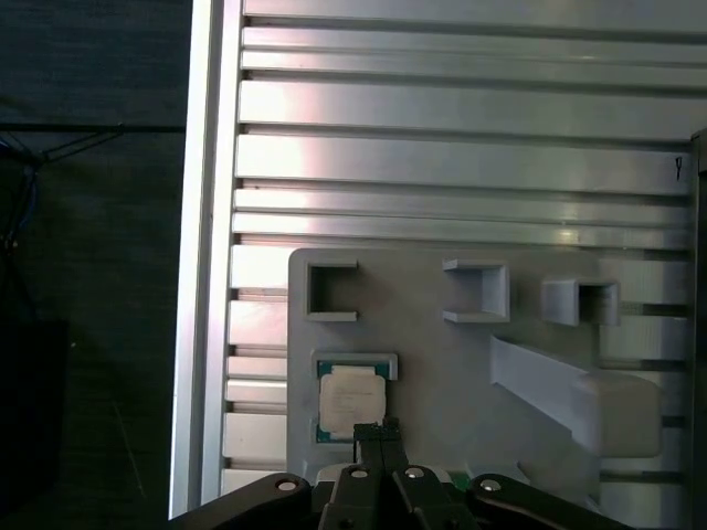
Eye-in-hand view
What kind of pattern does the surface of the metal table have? Parallel straight grooves
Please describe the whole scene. A grey plate with several raised holders sits on a shiny, grooved metal table. A computer chip rests in one of the holders, with a black gripper reaching in from the bottom of the view. The area to the left of the table is dark, with some cables visible.
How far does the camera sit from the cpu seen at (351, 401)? 28.8 cm
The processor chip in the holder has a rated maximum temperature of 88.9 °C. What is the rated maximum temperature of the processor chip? The processor chip's rated maximum temperature is 88.9 °C.
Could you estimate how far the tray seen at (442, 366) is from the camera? 30.4 cm
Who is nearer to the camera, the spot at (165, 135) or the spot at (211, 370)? the spot at (211, 370)
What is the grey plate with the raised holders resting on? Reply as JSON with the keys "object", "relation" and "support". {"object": "grey plate", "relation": "on", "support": "metal table"}
